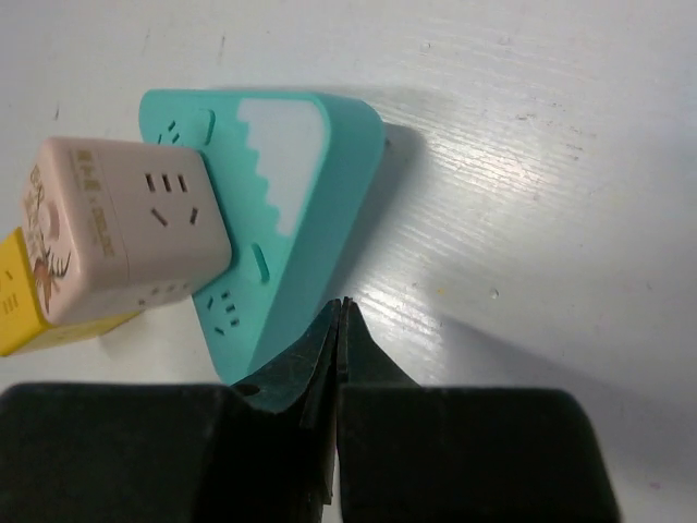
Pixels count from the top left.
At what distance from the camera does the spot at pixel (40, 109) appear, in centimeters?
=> 31.7 centimeters
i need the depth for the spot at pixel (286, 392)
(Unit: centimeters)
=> 7.4 centimeters
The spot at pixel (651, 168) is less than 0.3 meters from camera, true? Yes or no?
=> yes
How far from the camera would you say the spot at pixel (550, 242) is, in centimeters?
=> 15.5 centimeters
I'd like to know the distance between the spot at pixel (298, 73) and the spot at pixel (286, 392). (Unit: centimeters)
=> 17.2 centimeters
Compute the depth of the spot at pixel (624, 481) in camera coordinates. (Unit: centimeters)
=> 14.8 centimeters
